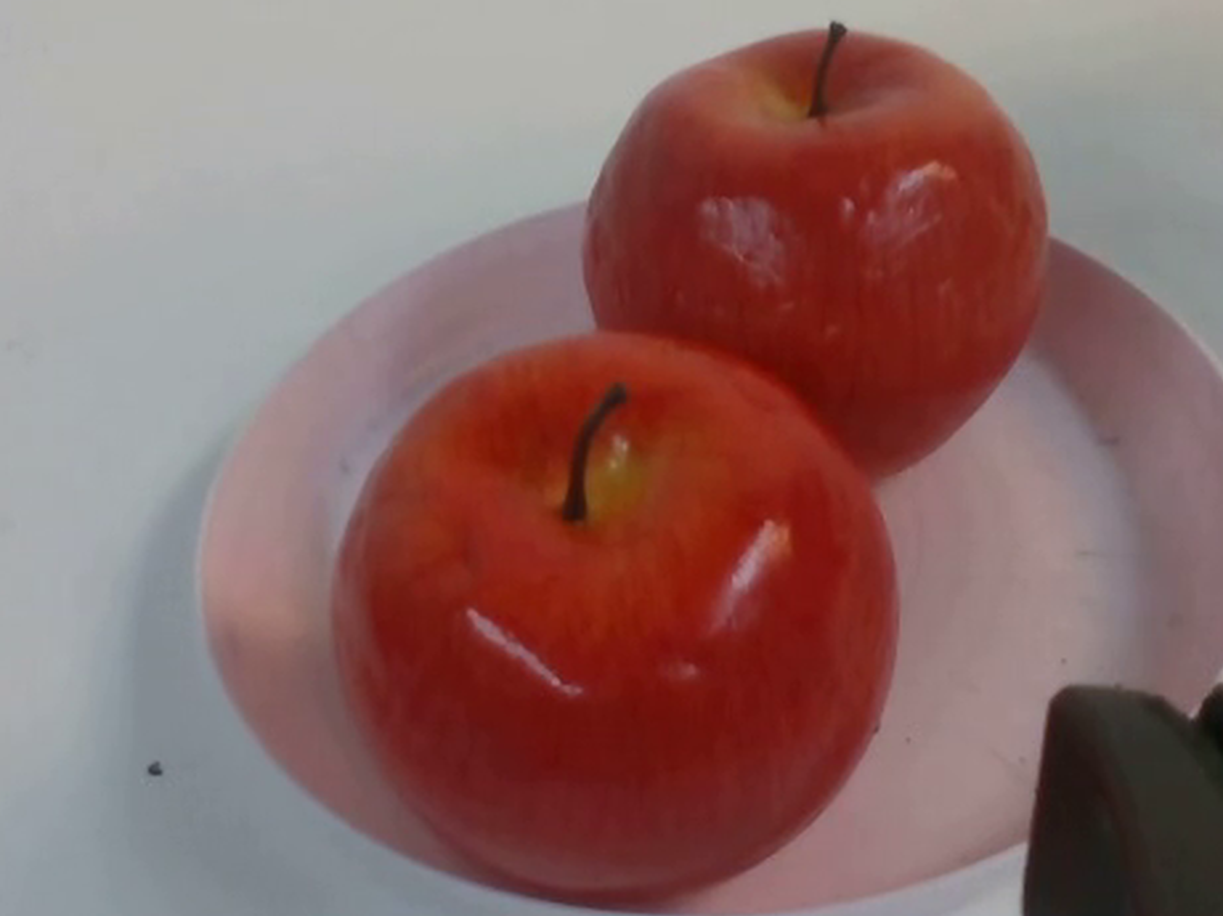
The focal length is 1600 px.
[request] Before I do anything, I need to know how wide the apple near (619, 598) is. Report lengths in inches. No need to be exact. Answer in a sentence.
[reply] The apple near (619, 598) is roughly 3 inches across.
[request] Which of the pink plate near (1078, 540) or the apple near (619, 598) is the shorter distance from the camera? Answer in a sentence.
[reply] Depth-wise, of the pink plate near (1078, 540) and the apple near (619, 598), the nearer is the apple.
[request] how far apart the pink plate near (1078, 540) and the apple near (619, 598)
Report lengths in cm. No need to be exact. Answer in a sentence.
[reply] Taking depth into account, the pink plate near (1078, 540) and the apple near (619, 598) are 12 centimetres apart.
